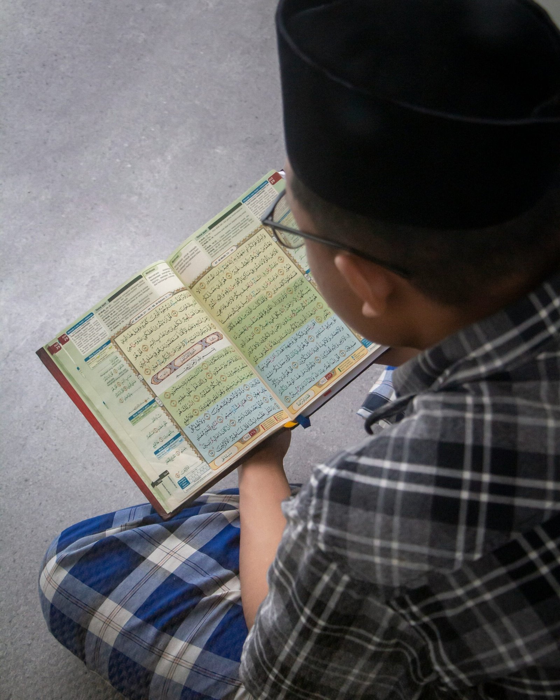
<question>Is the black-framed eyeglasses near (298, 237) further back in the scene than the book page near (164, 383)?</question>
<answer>no</answer>
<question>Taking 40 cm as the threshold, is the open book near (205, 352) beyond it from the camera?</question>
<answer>yes</answer>
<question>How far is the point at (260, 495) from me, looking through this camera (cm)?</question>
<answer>About 96.4 cm.</answer>
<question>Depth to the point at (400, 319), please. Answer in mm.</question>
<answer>Roughly 762 mm from the viewpoint.</answer>
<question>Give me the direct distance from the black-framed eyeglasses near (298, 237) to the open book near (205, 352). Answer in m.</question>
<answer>Somewhere around 0.196 m.</answer>
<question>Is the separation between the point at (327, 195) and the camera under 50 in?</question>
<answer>yes</answer>
